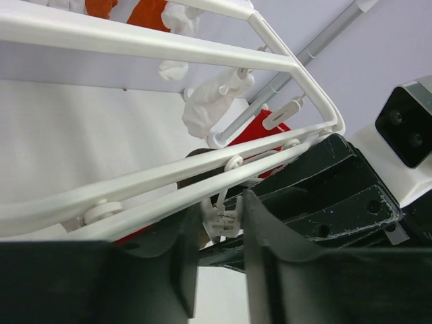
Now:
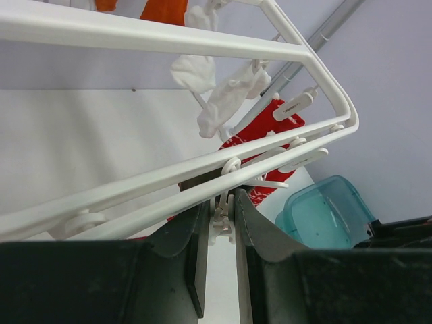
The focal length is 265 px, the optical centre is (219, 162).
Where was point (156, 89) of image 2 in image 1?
[146, 90]
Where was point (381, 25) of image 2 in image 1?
[363, 48]
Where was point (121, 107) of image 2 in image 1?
[110, 105]
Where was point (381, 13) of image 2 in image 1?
[364, 36]
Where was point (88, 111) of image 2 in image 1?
[76, 106]
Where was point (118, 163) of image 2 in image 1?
[103, 159]
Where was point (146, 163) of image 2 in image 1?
[131, 162]
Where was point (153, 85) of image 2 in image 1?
[143, 86]
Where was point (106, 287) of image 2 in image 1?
on the gripper
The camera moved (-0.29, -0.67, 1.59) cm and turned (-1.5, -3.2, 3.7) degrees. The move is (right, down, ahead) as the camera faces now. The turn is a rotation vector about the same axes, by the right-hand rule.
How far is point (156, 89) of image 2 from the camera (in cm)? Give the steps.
Same point in image 1: (146, 90)
Lens distortion: small
With the camera's turn undone = (146, 90) rotated by (1.5, 3.2, -3.7) degrees = (157, 88)
Parallax in x = 157 − 156 = 1 px, too small to triangulate
Estimated depth ≈ 70.2 cm
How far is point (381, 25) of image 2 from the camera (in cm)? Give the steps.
Same point in image 1: (363, 48)
Lens distortion: small
With the camera's turn undone = (363, 48) rotated by (1.5, 3.2, -3.7) degrees = (376, 26)
Parallax in x = 376 − 381 = -5 px, too small to triangulate
Estimated depth ≈ 70.0 cm
